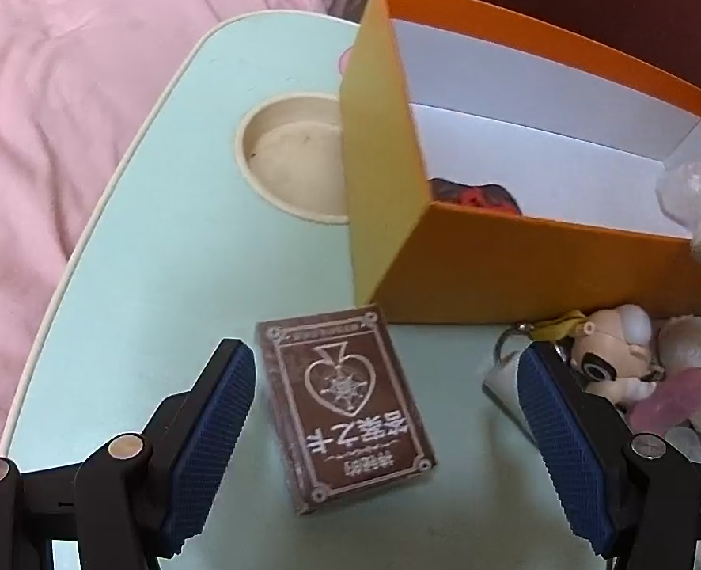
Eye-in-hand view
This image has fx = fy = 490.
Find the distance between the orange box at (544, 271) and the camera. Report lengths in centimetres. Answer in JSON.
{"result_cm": 14.2}

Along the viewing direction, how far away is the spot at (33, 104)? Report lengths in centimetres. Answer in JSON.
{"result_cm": 23.5}

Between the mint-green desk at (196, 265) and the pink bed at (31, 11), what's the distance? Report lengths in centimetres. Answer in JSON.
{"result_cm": 29.6}

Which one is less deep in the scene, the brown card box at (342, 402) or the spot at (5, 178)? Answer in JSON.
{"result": "brown card box at (342, 402)"}

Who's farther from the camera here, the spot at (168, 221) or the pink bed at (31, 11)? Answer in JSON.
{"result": "pink bed at (31, 11)"}

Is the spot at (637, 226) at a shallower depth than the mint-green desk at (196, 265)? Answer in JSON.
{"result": false}

